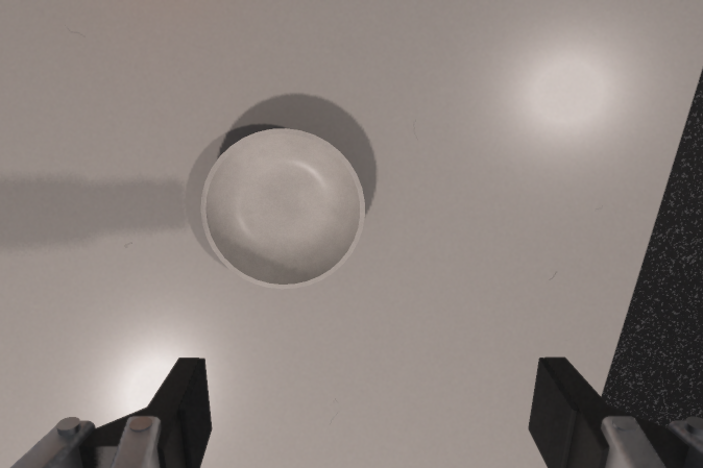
Of point x=520, y=370 and the bowl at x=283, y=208, the one the claw is nearest to is the bowl.
Projected onto the approach axis, the distance from the fingertips to point x=514, y=427 comes to 0.233 metres.
For a straight-on approach to point x=514, y=427, shift the end effector 0.128 metres to the right and 0.185 metres down.
The gripper-frame vertical offset from the gripper line to point x=207, y=92 comes out to 0.057 metres up.
